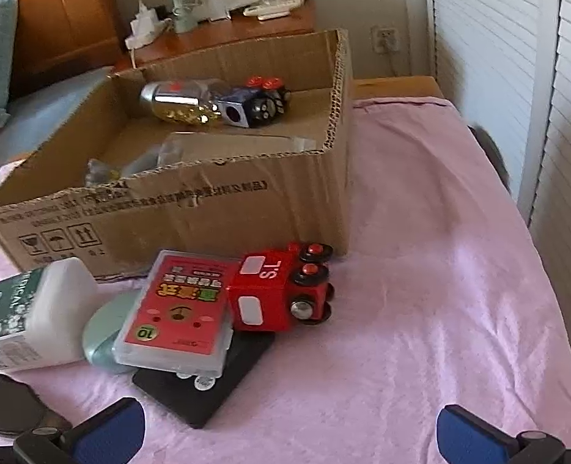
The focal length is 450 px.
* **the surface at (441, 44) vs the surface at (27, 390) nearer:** The surface at (27, 390).
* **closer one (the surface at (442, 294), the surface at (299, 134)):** The surface at (442, 294).
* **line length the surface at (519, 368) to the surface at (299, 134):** 25.2 centimetres.
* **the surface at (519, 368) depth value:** 18.6 centimetres.
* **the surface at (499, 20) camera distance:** 69.8 centimetres.
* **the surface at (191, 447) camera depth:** 19.6 centimetres.
